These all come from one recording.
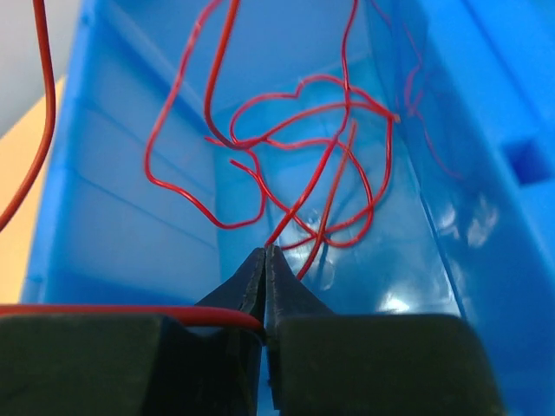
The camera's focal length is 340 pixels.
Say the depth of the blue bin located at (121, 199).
5.9 inches.
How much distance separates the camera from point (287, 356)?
1.2 inches.
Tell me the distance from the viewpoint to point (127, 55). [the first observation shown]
7.2 inches.
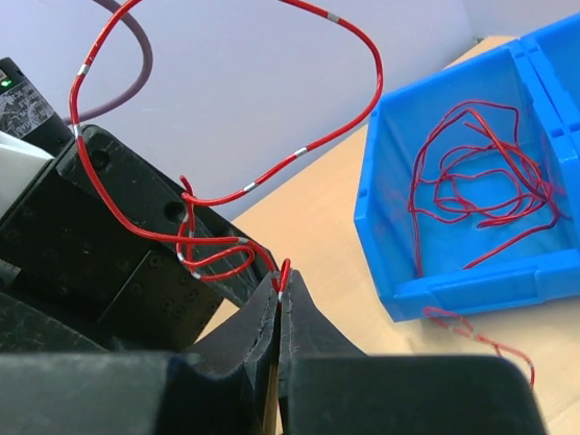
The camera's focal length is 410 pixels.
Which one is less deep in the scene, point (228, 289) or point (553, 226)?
Point (228, 289).
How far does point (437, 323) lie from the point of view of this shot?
13.3 inches.
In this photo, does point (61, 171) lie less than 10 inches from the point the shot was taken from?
Yes.
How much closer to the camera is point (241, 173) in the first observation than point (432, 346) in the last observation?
3.8 inches.
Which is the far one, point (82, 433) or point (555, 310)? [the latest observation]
Point (555, 310).
